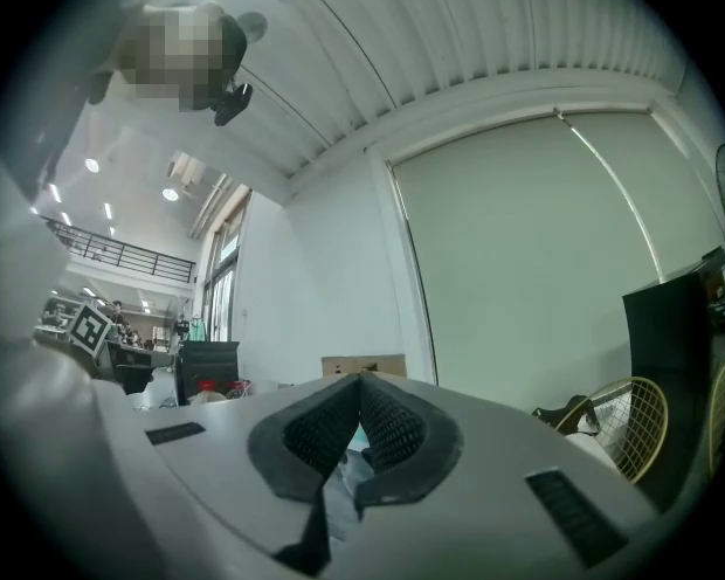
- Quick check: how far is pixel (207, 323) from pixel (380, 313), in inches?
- Estimated: 182.6 in.
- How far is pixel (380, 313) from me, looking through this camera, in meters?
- Approximately 1.008 m.
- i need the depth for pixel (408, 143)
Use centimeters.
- Pixel (408, 143) sits about 113.0 cm away.
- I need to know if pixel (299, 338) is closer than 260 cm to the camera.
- Yes.
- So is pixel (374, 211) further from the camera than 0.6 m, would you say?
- Yes.
